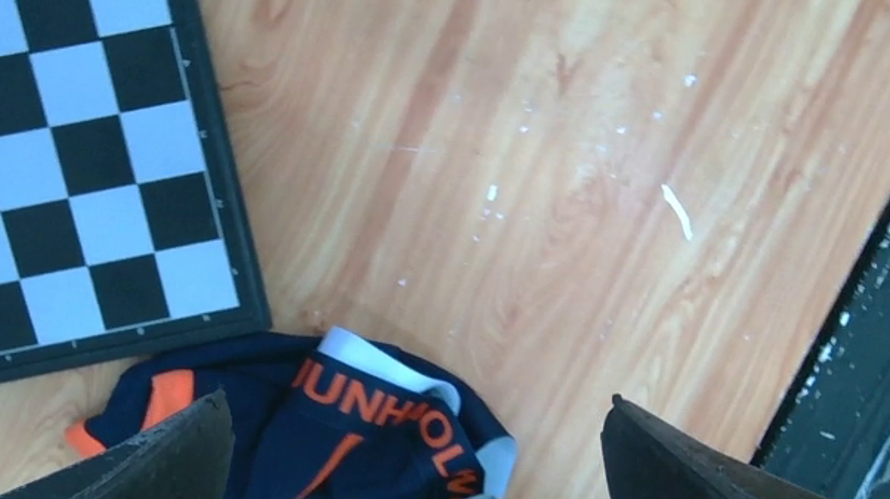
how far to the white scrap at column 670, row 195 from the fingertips 10.7 in
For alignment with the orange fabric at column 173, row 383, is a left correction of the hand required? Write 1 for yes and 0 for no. 1
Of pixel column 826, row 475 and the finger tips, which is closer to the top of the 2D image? the finger tips
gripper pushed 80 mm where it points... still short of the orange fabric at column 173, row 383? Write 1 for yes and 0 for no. 1
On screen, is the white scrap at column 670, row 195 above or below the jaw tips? above
